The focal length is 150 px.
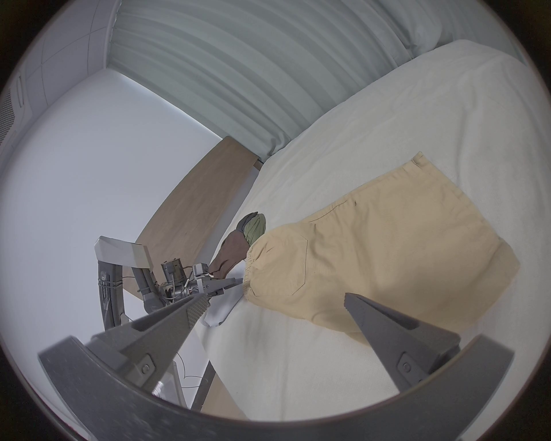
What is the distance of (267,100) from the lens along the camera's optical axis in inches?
37.99

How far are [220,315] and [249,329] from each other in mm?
155

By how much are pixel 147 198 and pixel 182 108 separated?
0.943 m

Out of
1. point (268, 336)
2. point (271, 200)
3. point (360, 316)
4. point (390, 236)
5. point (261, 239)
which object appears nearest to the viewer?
point (360, 316)

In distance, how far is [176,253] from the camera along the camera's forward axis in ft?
2.762

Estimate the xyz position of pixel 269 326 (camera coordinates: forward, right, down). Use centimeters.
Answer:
(27.7, -1.0, 22.2)

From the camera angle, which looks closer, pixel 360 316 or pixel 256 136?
pixel 360 316

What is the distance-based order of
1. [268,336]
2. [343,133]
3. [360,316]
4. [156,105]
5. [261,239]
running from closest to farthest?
1. [360,316]
2. [268,336]
3. [261,239]
4. [343,133]
5. [156,105]

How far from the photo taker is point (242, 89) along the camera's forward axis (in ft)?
2.985

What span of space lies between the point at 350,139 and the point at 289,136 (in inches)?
34.49

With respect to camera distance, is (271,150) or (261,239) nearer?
(261,239)

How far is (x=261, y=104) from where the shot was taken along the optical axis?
993mm

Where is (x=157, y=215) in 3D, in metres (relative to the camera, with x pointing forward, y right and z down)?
(0.835, -0.778, -0.040)

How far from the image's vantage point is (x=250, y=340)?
0.287m

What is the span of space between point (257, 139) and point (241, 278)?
1.229m

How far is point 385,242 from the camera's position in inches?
7.40

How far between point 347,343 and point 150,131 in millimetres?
1701

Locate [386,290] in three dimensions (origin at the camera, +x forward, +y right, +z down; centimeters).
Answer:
(15.0, 14.0, 8.6)

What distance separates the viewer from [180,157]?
106.3 centimetres

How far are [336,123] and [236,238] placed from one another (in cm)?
73.6

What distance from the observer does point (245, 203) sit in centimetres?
104.3

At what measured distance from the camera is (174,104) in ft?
3.430

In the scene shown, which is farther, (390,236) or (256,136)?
(256,136)
